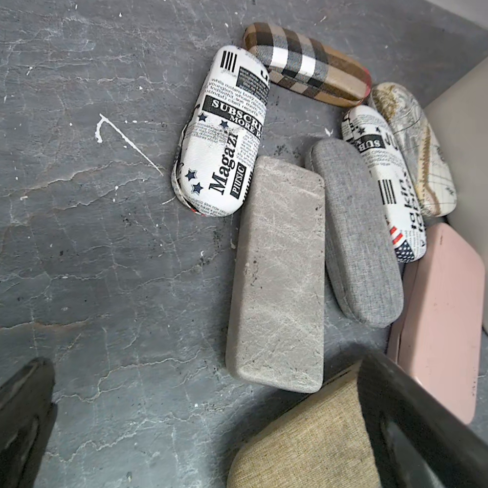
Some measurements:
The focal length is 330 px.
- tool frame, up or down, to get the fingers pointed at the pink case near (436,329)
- Down
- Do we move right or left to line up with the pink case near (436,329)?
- Right
